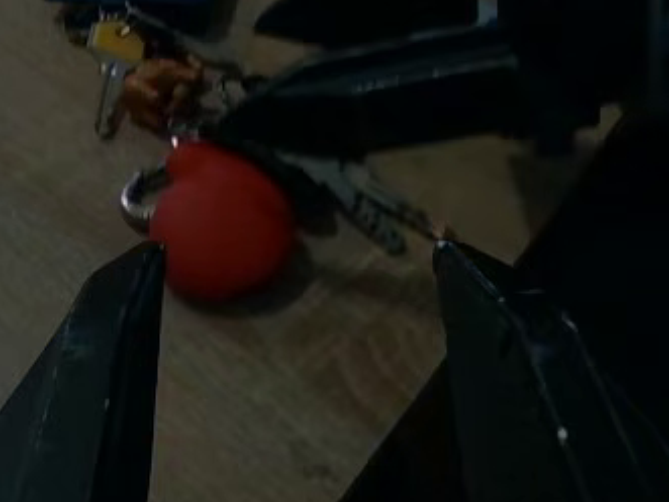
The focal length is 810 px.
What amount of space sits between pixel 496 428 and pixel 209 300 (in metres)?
0.150

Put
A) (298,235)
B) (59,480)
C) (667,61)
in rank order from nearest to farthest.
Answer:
(59,480) < (667,61) < (298,235)

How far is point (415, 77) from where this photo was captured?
198 mm

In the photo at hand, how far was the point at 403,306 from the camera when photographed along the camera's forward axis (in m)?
0.235

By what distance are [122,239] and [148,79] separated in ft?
0.218

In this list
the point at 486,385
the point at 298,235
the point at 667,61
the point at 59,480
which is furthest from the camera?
the point at 298,235

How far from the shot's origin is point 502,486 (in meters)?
0.087

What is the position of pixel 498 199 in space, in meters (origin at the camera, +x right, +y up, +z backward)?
(0.053, 0.017, -0.268)

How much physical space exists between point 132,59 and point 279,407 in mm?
152

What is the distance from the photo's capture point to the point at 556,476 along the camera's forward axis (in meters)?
0.075

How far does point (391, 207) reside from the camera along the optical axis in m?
0.257

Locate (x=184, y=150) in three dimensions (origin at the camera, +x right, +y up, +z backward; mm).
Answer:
(-46, 31, -244)

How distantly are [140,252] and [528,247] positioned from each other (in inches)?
6.82

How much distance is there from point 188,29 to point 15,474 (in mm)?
282

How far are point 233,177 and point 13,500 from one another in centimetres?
17.6

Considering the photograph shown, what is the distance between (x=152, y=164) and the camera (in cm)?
26.7

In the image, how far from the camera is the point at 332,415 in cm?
21.0

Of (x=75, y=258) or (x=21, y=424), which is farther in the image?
(x=75, y=258)

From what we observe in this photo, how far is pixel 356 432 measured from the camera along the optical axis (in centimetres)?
20.7

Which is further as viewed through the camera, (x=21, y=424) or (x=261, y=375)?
(x=261, y=375)

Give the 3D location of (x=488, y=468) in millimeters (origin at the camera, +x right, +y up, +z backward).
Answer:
(16, -23, -91)

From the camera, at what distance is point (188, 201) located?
9.06 inches

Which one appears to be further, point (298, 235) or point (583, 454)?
point (298, 235)
